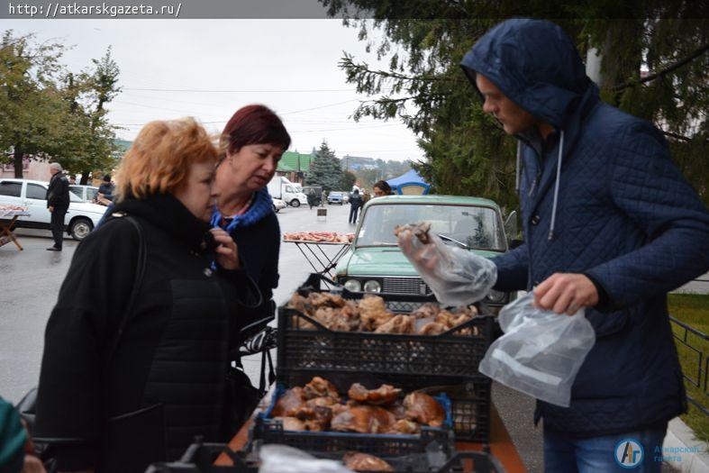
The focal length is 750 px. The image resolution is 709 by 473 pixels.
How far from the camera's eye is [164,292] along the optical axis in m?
2.57

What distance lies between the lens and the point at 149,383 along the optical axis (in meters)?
2.54

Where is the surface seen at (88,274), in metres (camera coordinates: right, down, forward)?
(-0.87, 0.12, 2.45)

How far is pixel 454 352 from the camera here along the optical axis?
241cm

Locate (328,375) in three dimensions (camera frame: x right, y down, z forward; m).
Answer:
(-0.09, 0.46, 2.49)

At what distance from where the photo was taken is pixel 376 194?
1563 centimetres

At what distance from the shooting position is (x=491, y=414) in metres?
2.70

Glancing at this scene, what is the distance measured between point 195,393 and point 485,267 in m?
1.11

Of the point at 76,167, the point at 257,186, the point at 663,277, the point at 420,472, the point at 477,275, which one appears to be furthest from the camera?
the point at 76,167

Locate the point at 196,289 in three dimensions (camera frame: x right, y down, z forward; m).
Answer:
(-0.55, 0.19, 2.64)

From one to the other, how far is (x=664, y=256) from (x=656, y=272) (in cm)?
5

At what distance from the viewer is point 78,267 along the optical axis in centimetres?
248

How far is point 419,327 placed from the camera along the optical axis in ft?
8.61

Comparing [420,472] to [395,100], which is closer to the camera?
[420,472]

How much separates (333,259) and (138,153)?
38.3 ft

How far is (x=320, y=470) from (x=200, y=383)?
1.44 meters

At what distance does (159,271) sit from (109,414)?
0.51 metres

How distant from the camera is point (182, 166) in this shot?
2705 mm

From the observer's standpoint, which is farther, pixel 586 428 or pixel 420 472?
pixel 586 428

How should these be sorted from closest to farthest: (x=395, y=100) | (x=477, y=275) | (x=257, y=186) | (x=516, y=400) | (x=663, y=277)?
1. (x=663, y=277)
2. (x=477, y=275)
3. (x=257, y=186)
4. (x=516, y=400)
5. (x=395, y=100)

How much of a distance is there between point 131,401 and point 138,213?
2.11 feet

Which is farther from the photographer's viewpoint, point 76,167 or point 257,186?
point 76,167

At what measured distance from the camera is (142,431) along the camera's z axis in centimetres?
256
